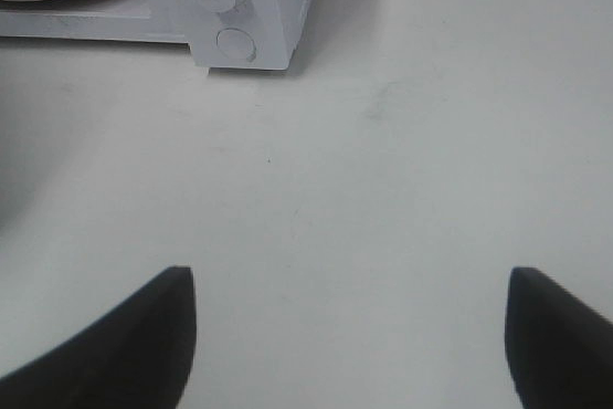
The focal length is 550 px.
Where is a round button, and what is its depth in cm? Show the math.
Position in the image: (235, 43)
Opposite edges: (216, 42), (255, 46)
Size in pixels = sqrt((255 - 216)^2 + (46 - 42)^2) = 39 px
Physical size ≈ 3.6 cm
Depth = focal length * physical size / size in pixels = 550 * 3.6 / 39 = 50.8 cm
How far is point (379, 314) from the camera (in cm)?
37.2
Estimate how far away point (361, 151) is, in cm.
47.2
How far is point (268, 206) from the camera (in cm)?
43.7
